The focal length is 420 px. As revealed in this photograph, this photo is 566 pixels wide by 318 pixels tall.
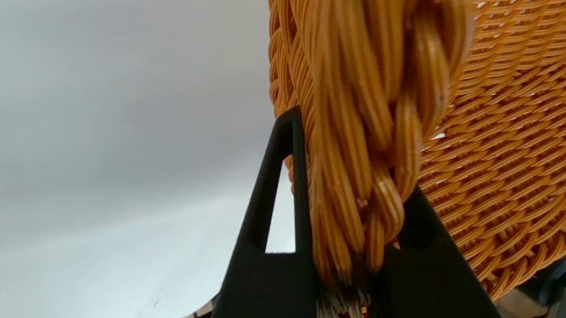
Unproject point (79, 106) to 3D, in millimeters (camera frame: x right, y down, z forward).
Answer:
(-135, -35, 281)

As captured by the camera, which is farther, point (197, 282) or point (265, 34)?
point (197, 282)

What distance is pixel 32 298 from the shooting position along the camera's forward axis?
0.316 m

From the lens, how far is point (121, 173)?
0.312 metres

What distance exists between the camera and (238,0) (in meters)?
0.304

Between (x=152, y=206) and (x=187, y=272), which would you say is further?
(x=187, y=272)

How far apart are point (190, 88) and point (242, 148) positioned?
0.070 meters

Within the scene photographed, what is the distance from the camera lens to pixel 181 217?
1.152 ft

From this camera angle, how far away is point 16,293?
30.9cm

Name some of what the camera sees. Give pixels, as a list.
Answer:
- orange-tan basket (527,95)

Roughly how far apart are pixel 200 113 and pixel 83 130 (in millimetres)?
82

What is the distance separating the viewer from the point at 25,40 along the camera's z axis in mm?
252

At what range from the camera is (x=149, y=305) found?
368 mm

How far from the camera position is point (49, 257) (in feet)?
1.018

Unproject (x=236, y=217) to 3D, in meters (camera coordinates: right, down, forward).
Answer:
(-0.041, 0.052, 0.378)

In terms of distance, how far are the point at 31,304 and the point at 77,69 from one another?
17.8cm

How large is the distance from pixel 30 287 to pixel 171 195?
117mm

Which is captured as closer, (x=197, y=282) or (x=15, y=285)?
(x=15, y=285)
